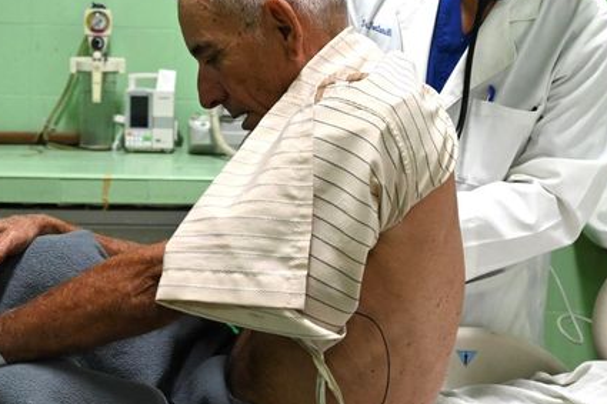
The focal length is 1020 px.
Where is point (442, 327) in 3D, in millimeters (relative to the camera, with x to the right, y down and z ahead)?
(183, 166, 1355)

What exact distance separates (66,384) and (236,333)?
317mm

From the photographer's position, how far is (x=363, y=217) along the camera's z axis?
1.16 metres

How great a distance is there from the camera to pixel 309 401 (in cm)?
128

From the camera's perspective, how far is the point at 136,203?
8.69 feet

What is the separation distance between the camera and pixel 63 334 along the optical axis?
1252 mm

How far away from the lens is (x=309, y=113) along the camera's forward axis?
3.85 ft

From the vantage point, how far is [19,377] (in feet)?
3.95

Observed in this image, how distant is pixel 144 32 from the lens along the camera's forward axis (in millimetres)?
3156

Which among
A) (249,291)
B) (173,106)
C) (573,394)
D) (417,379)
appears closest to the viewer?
(249,291)

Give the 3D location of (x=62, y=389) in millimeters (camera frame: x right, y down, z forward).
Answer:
(-277, 214, 1224)

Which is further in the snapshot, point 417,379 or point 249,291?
point 417,379

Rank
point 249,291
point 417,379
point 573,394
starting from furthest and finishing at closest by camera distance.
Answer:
1. point 573,394
2. point 417,379
3. point 249,291

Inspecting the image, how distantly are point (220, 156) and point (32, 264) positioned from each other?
5.36 ft

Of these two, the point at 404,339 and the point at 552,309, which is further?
the point at 552,309

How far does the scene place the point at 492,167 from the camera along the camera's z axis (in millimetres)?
1975

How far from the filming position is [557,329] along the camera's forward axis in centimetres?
334

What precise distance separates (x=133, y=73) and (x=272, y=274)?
214 cm

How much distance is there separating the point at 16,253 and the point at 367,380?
569 millimetres

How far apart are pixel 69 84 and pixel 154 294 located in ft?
6.85

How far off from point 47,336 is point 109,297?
10cm

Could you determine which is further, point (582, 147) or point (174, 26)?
point (174, 26)

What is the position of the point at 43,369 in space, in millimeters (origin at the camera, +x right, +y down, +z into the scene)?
(-300, 193, 1233)
